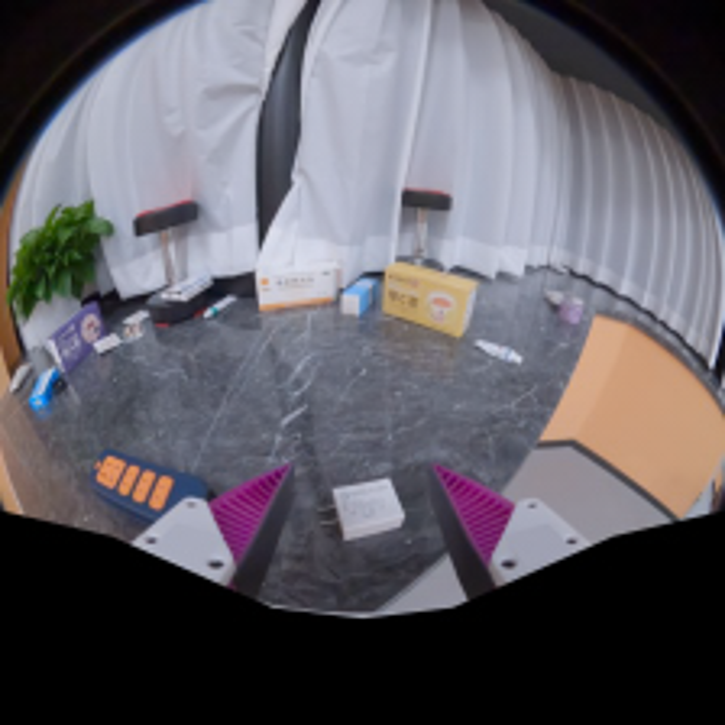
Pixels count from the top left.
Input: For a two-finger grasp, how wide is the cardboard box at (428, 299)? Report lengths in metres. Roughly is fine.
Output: 0.10 m
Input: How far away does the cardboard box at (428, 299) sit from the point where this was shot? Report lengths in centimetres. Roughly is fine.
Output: 51 cm
